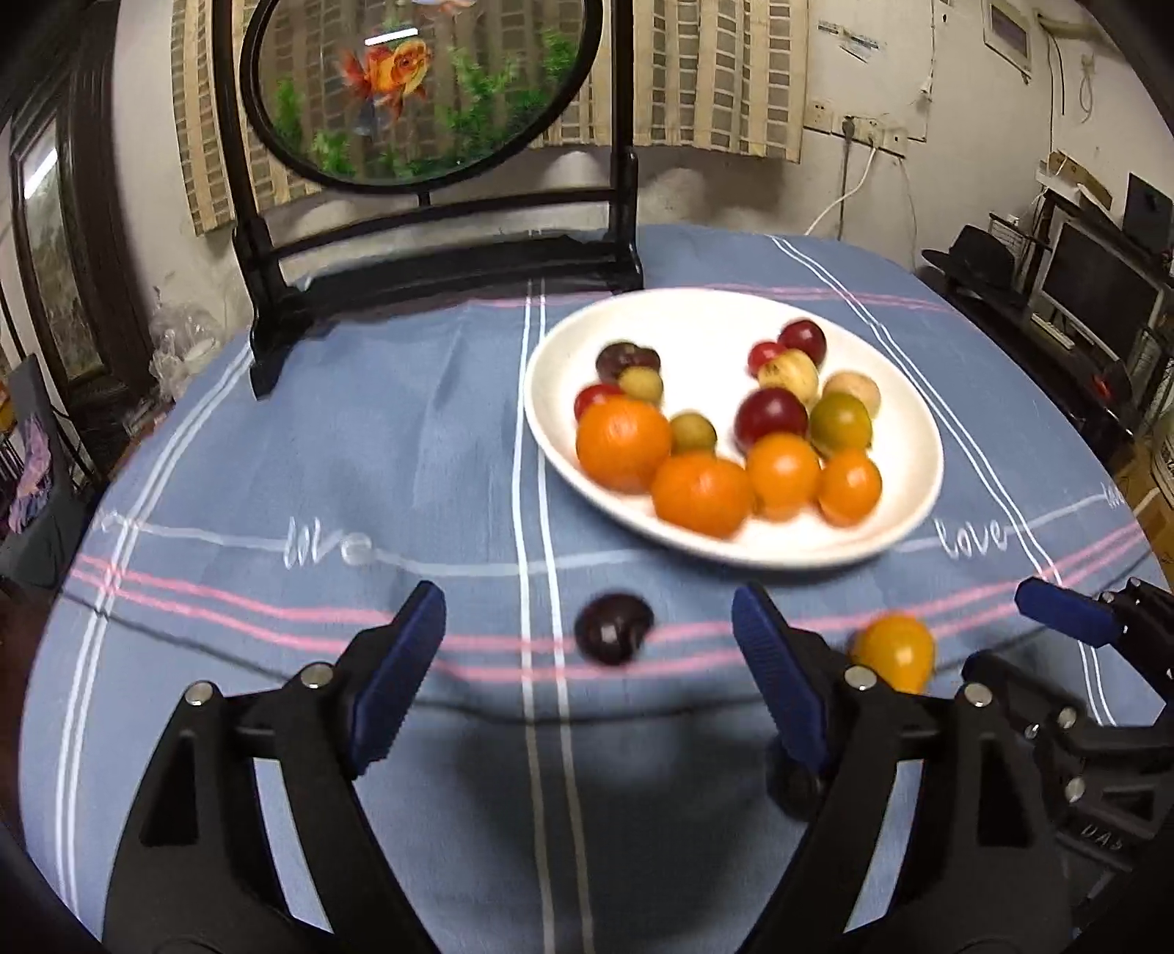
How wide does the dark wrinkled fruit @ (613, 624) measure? 2.6cm.
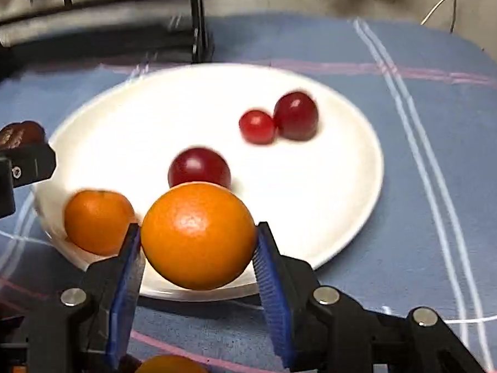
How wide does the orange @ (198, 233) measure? 3.6cm.
